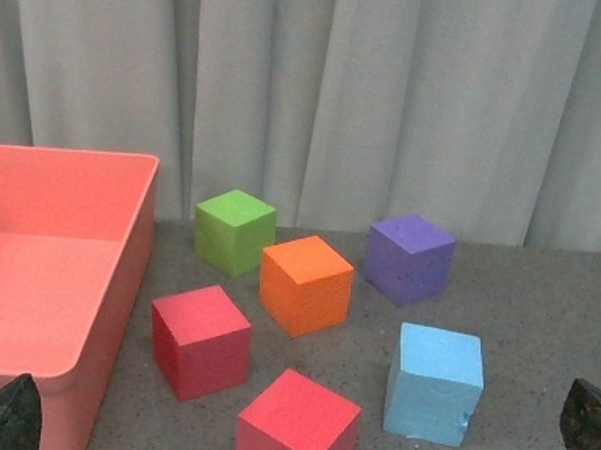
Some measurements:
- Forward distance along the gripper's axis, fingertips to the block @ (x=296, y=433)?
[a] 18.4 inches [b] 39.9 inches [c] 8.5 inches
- c
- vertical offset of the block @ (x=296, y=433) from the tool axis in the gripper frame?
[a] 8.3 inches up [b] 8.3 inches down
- b
